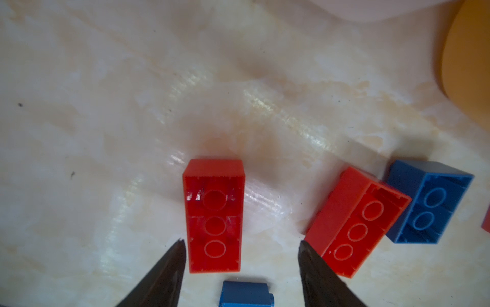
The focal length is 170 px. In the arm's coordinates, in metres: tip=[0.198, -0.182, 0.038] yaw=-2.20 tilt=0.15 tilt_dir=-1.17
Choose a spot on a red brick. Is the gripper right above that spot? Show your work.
Red brick: pixel (214, 215)
Where the gripper would land: (239, 237)
Error right in the image ≈ -0.013 m
Error up in the image ≈ 0.015 m
Image right, in the arm's axes = (cos(yaw), sin(yaw)) = (cos(-2.20), sin(-2.20)) = (-0.589, -0.808)
Image up, in the arm's axes = (-sin(yaw), cos(yaw)) = (0.808, -0.589)
Move = error right · image right + error up · image up = -0.013 · (-0.589, -0.808) + 0.015 · (0.808, -0.589) = (0.020, 0.002) m
Goal = tip + move = (0.198, -0.182) + (0.020, 0.002) = (0.218, -0.180) m
Distance to move = √(0.020² + 0.002²) = 0.02010 m
Lined up (within 0.02 m)? 0.02010 ≥ 0.02, so no
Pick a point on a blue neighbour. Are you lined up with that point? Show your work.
Blue neighbour: pixel (429, 202)
Where the gripper would land: (239, 237)
Error right in the image ≈ 0.120 m
Error up in the image ≈ 0.015 m
Image right, in the arm's axes = (cos(yaw), sin(yaw)) = (cos(-2.20), sin(-2.20)) = (-0.589, -0.808)
Image up, in the arm's axes = (-sin(yaw), cos(yaw)) = (0.808, -0.589)
Move = error right · image right + error up · image up = 0.120 · (-0.589, -0.808) + 0.015 · (0.808, -0.589) = (-0.059, -0.106) m
Goal = tip + move = (0.198, -0.182) + (-0.059, -0.106) = (0.139, -0.288) m
Distance to move = √((-0.059)² + (-0.106)²) = 0.121 m
Lined up (within 0.02 m)? 0.121 ≥ 0.02, so no
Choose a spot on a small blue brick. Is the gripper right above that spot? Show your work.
Small blue brick: pixel (245, 295)
Where the gripper would land: (239, 237)
Error right in the image ≈ 0.006 m
Error up in the image ≈ -0.067 m
Image right, in the arm's axes = (cos(yaw), sin(yaw)) = (cos(-2.20), sin(-2.20)) = (-0.589, -0.808)
Image up, in the arm's axes = (-sin(yaw), cos(yaw)) = (0.808, -0.589)
Move = error right · image right + error up · image up = 0.006 · (-0.589, -0.808) + (-0.067) · (0.808, -0.589) = (-0.058, 0.035) m
Goal = tip + move = (0.198, -0.182) + (-0.058, 0.035) = (0.140, -0.147) m
Distance to move = √((-0.058)² + 0.035²) = 0.068 m
Lined up (within 0.02 m)? 0.068 ≥ 0.02, so no
